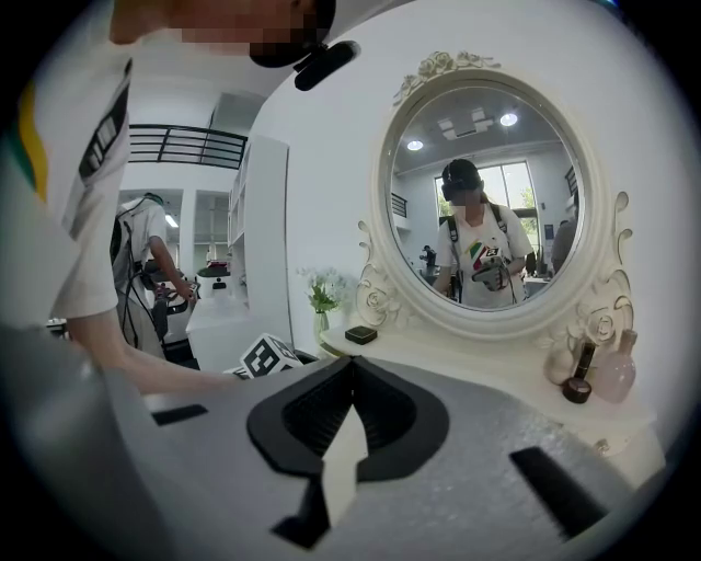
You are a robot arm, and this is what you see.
depth to point (x=472, y=330) = 0.28 meters
point (x=413, y=212) camera depth = 0.40 meters
range point (x=264, y=212) to point (x=333, y=332) = 0.84 meters
point (x=333, y=332) z distance from camera = 0.47 meters
farther one between point (x=352, y=297) and point (x=264, y=212) = point (x=264, y=212)
range to point (x=213, y=334) = 0.69 meters
lens-to-point (x=278, y=312) distance = 0.97 meters
